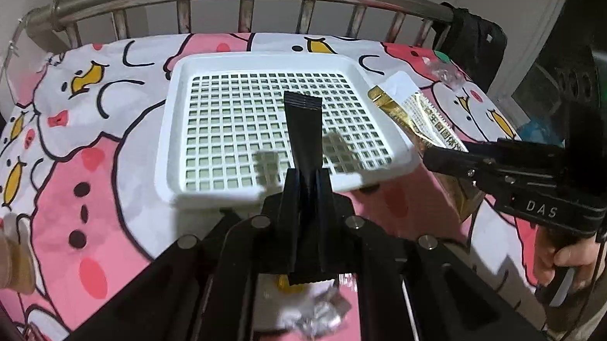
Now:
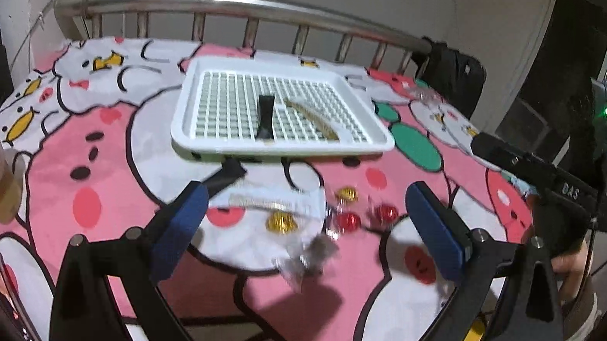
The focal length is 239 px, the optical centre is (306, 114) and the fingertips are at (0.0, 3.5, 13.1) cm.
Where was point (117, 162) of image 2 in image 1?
[109, 221]
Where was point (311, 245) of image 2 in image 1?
[322, 313]
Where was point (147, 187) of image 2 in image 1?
[144, 251]
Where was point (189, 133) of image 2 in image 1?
[178, 177]
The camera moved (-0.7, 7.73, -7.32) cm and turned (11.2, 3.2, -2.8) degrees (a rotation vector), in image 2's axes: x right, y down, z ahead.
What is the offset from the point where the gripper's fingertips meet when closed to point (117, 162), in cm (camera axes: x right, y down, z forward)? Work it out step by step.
In image 1: (109, 221)
Lens distortion: too large to triangulate
Depth ≈ 20.5 cm
Right of the camera ≈ -21.5 cm
Down from the camera ≈ 5.4 cm
Offset = (right, down, depth) - fingertips = (-21.5, 5.4, 20.5) - (0.0, 3.5, 13.1) = (-21.5, 1.9, 7.4) cm
Between the fingers? no
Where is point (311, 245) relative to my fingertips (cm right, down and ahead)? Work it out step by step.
In image 1: (322, 313)
Lens distortion: too large to triangulate
Depth ≈ 19.1 cm
Right of the camera ≈ 0.5 cm
Down from the camera ≈ 11.8 cm
Offset = (right, down, depth) - fingertips = (0.5, 11.8, 19.1) - (0.0, 3.5, 13.1) = (0.5, 8.3, 6.0) cm
Between the fingers? no
